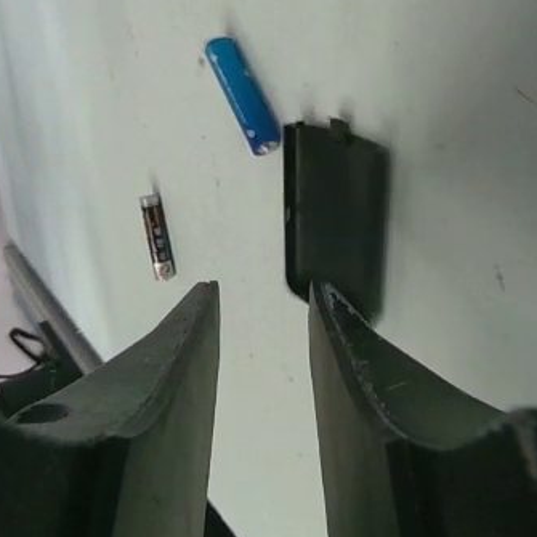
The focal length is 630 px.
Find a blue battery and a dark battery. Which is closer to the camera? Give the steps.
Blue battery: pixel (249, 104), depth: about 20.6 cm
Dark battery: pixel (159, 246), depth: about 31.1 cm
Comparison: 20.6 < 31.1
Closer: blue battery
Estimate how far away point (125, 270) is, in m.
0.388
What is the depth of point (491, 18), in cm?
12.9
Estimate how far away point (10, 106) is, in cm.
57.7
